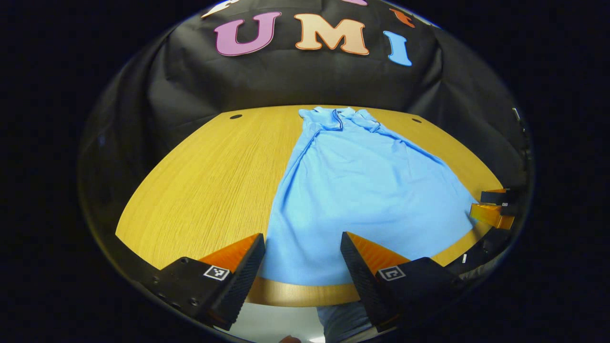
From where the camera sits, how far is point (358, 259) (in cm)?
9.4

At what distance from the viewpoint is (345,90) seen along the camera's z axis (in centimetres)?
59.7

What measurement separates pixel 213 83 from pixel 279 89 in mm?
326

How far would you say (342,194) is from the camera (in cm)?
20.9

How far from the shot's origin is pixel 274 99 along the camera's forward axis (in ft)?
2.020

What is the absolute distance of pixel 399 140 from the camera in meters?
0.332

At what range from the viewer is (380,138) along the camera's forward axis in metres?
0.349

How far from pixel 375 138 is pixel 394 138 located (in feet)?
0.200

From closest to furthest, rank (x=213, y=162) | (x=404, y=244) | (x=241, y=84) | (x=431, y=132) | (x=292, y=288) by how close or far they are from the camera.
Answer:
(x=292, y=288) → (x=404, y=244) → (x=213, y=162) → (x=431, y=132) → (x=241, y=84)

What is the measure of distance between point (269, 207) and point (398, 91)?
2.787 ft

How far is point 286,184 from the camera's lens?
21.8cm

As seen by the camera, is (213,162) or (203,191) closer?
(203,191)

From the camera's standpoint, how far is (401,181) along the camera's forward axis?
0.737 feet

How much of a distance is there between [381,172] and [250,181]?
0.734ft

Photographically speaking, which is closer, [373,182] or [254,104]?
[373,182]

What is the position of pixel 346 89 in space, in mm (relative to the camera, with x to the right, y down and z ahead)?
(194, -446, 590)

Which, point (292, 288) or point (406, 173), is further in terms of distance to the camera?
point (406, 173)

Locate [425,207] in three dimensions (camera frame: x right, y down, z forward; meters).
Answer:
(0.188, 0.060, 0.177)

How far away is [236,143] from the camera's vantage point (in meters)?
0.344

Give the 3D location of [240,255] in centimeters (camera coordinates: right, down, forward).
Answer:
(-5.1, 7.4, 9.7)

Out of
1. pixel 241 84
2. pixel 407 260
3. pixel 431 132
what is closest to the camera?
pixel 407 260

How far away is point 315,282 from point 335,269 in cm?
2.6
